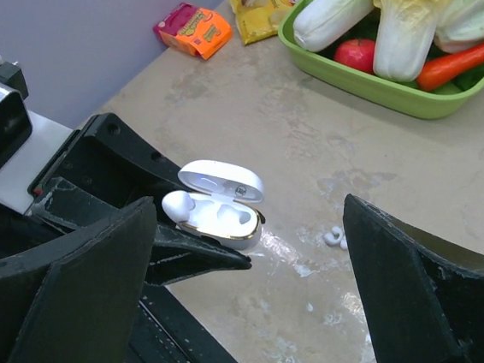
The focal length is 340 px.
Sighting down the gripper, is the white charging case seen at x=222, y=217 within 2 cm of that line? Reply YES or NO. NO
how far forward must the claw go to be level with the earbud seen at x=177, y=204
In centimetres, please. 2.3 cm
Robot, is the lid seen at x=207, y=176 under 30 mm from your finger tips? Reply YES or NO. NO
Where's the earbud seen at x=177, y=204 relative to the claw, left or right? Left
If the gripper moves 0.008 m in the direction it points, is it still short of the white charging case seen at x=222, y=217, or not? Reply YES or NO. YES
